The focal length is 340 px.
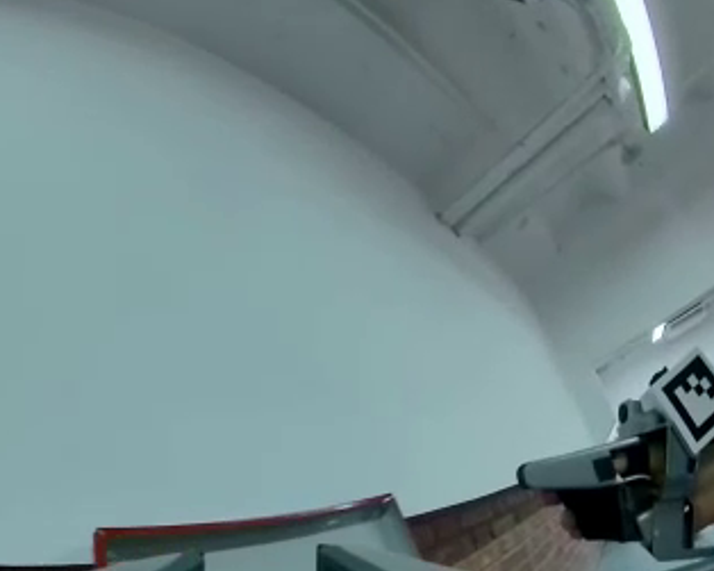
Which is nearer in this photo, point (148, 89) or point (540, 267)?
point (148, 89)

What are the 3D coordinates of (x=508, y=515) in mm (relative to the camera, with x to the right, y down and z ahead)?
(534, 697, 954)

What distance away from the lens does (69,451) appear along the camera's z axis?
19.6 centimetres

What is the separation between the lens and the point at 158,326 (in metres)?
0.346

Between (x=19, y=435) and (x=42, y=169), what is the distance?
0.385 m

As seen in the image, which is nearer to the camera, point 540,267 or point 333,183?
point 333,183

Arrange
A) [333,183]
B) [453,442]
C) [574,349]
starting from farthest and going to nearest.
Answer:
[574,349]
[333,183]
[453,442]

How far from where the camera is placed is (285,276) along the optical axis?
0.594 m

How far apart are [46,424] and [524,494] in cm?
146.6

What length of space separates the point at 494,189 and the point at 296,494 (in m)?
2.095

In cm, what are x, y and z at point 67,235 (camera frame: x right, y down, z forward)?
(-33.7, -8.2, 32.9)

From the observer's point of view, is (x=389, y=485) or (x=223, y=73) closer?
(x=389, y=485)

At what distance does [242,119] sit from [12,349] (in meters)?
0.926

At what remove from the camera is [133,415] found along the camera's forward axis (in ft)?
0.850

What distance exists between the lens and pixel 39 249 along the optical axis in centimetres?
29.1

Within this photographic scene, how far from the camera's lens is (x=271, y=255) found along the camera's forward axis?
0.603m

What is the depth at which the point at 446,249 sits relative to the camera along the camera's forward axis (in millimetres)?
1692

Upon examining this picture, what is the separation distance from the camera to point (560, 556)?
3.878 ft

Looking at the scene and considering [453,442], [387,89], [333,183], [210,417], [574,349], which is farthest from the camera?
[574,349]

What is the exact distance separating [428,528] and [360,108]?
1814 mm

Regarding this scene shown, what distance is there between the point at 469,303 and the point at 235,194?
105.5cm

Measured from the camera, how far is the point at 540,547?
3.433ft

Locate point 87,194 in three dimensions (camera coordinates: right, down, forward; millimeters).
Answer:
(-357, -150, 392)
